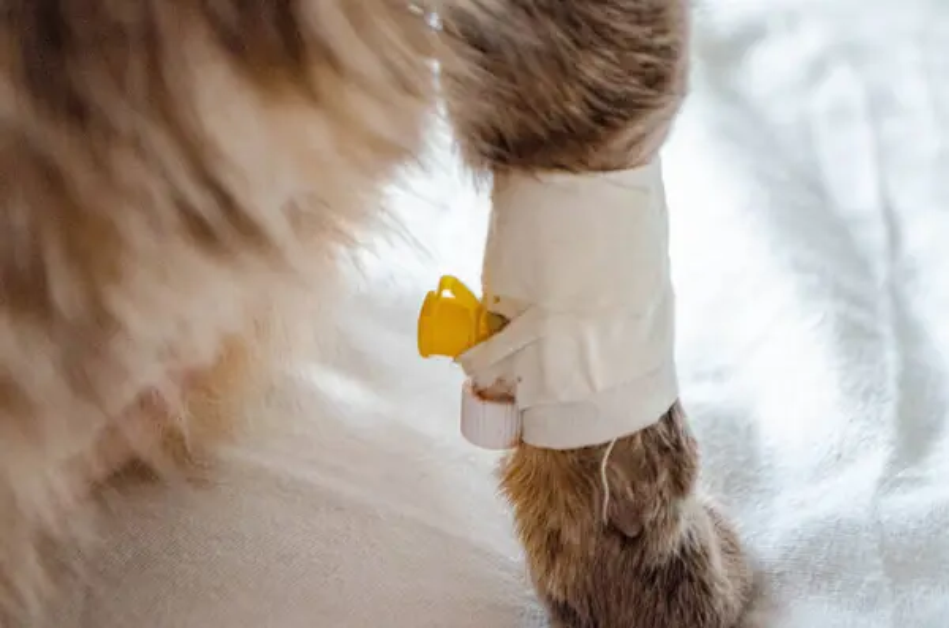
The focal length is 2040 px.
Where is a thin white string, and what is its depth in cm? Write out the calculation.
Location: (606, 480)
Opposite edges: (603, 524), (611, 440)
Size in pixels = √((611 - 603)² + (524 - 440)²) = 84 px
True size ≈ 1.5 cm
Distance from the camera = focal length · true size / size in pixels = 2040 · 1.5 / 84 = 36.4 cm
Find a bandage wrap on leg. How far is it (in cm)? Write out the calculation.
Location: (579, 306)
Opposite edges: (579, 445), (582, 176)
Size in pixels = √((582 - 579)² + (445 - 176)²) = 269 px
True size ≈ 4.7 cm
Distance from the camera = focal length · true size / size in pixels = 2040 · 4.7 / 269 = 35.6 cm
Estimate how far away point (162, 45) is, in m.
0.313
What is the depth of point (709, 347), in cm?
47.6
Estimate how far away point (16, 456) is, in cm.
33.5
